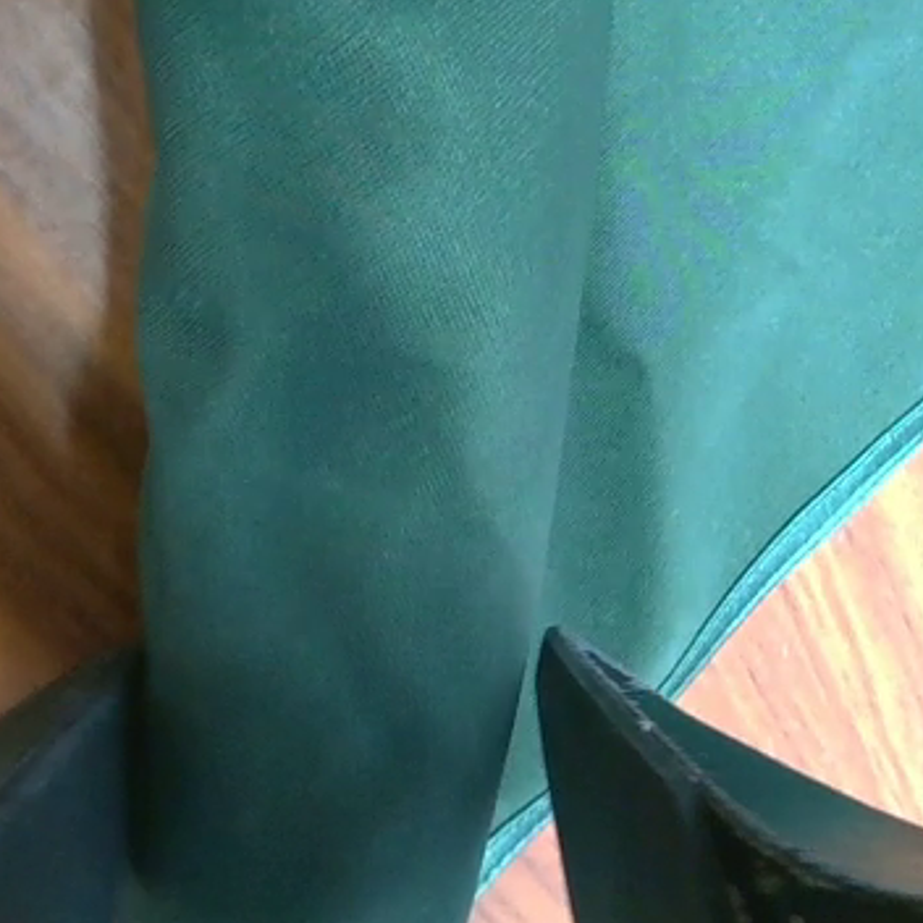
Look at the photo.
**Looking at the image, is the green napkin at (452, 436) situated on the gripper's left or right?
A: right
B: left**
A

